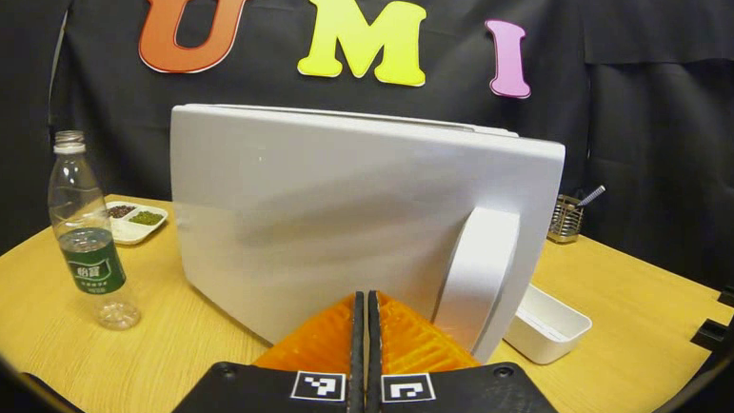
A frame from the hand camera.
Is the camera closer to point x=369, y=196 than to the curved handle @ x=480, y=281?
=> Nope.
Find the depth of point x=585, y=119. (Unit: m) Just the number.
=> 0.852
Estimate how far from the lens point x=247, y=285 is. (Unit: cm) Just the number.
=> 21.9
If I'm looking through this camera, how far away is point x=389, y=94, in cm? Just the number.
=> 70.9
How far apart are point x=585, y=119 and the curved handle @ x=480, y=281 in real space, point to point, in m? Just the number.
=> 1.112
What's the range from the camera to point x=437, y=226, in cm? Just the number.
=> 13.8
